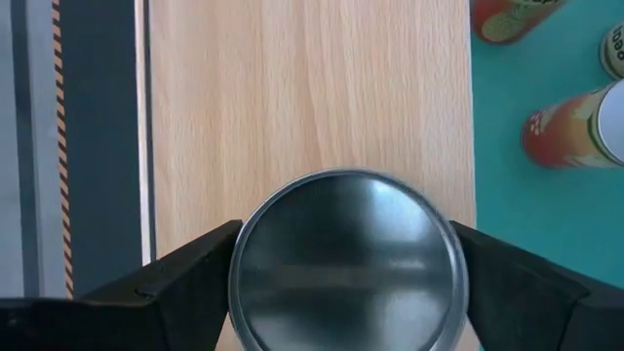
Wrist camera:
Input: Work out how far the can at (348, 261) is from the camera's viewpoint. Tell me briefly.
Output: 9.4 cm.
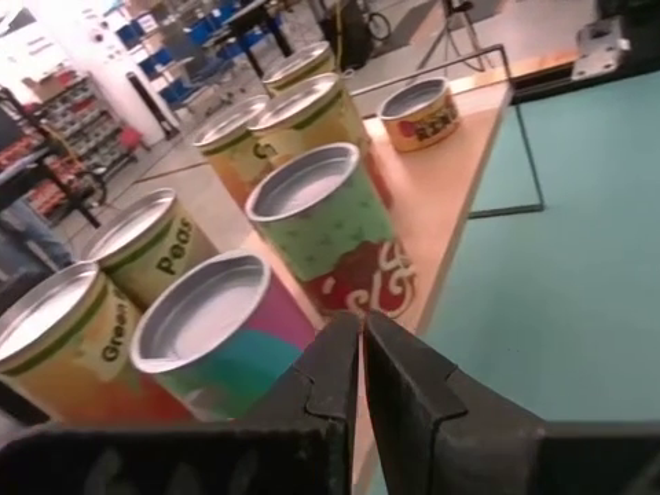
Input: Work out how far the cans at (318, 227) is from the camera's viewpoint. Tell me briefly.
Output: 20.4 cm.
